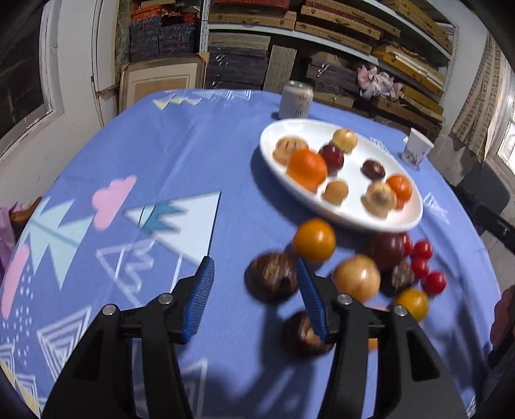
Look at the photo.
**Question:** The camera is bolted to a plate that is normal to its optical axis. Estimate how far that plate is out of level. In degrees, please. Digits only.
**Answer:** 43

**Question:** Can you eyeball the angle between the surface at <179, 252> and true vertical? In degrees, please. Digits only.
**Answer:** 90

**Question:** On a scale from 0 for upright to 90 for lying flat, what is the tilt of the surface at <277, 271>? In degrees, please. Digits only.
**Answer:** 85

